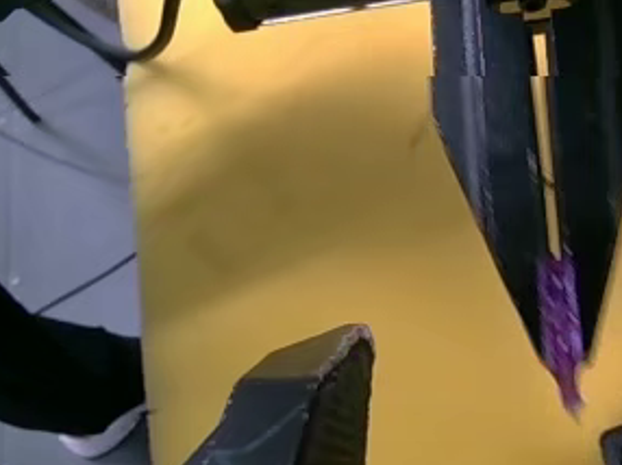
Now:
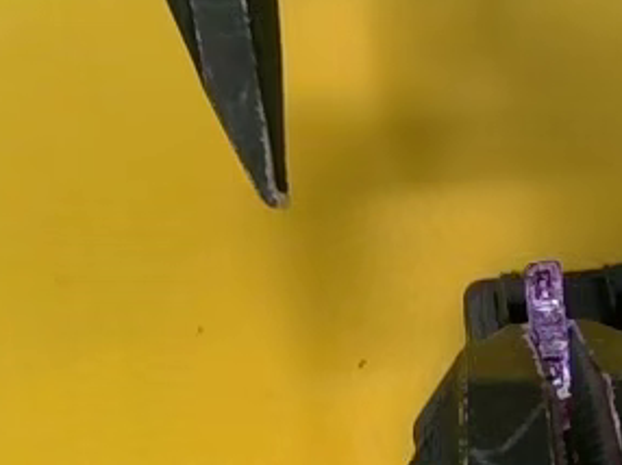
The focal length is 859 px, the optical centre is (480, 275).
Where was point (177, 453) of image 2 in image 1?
out of view
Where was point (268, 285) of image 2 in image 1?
[477, 462]
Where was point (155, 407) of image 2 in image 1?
out of view
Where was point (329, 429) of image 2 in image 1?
out of view
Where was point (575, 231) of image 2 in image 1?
out of view
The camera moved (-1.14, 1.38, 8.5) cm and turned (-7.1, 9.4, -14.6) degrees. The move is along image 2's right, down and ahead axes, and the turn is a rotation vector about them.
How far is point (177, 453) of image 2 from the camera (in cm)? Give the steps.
In image 1: out of view, so can't triangulate
Depth ≈ 13.7 cm
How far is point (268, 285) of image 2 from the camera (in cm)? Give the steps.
In image 1: (477, 462)
Lens distortion: small
Corrected for the turn = (477, 462) rotated by (7.1, -9.4, 14.6) degrees = (304, 331)
Disparity in y = 331 - 285 = 46 px
Pixels from centre = 331 - 275 = 56 px
Depth = (focal length × move down - pixels from centre × move ahead) / disparity = (859 × 1.38 - 56 × 8.5) / 46 = (1185.42 - 476) / 46 = 709.42 / 46 = 15.4 cm
